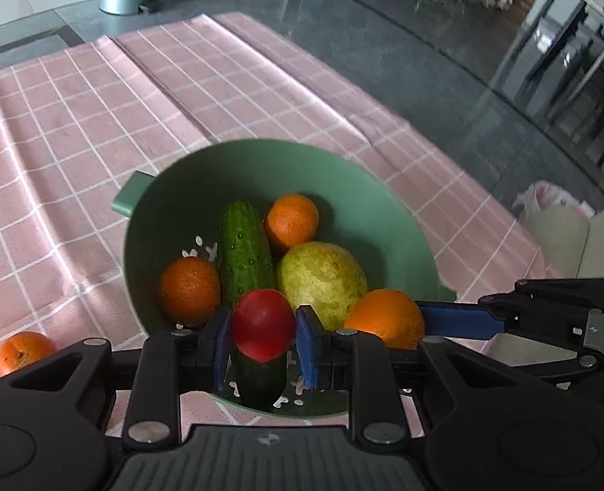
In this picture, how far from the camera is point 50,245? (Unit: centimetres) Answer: 26.7 cm.
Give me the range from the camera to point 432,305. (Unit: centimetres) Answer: I'd estimate 20.1 cm.
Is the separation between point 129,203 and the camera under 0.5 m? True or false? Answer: True.
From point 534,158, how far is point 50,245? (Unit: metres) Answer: Roughly 1.831 m.
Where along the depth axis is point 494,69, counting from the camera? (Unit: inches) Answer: Maybe 82.3 in.
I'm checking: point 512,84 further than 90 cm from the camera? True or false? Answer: True.
